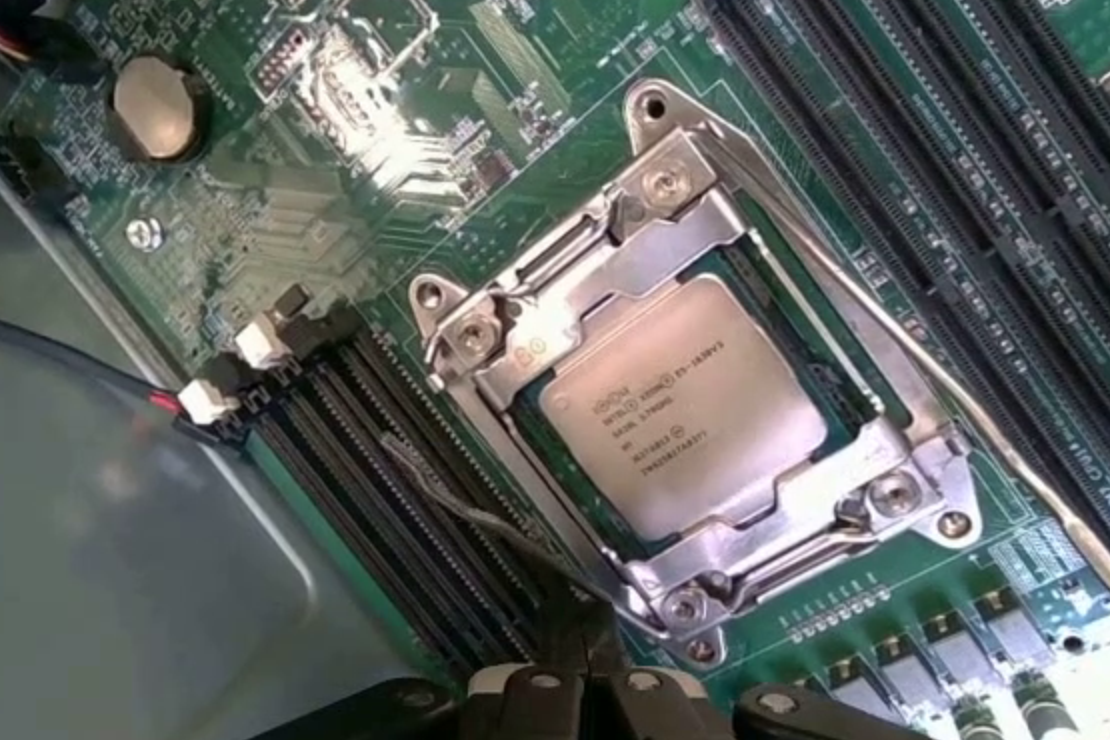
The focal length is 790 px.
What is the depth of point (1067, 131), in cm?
12.2
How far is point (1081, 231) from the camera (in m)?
0.12
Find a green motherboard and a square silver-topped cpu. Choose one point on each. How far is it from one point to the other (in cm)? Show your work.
Green motherboard: pixel (505, 41), depth ≈ 14.5 cm
Square silver-topped cpu: pixel (679, 409), depth ≈ 14.8 cm
Difference across the image ≈ 7.6 cm
Depth difference = 14.8 - 14.5 = 0.3 cm
Straight-line distance = √(difference across the image² + depth difference²) = √(7.6² + 0.3²) = 7.6 cm
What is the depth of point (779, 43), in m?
0.13
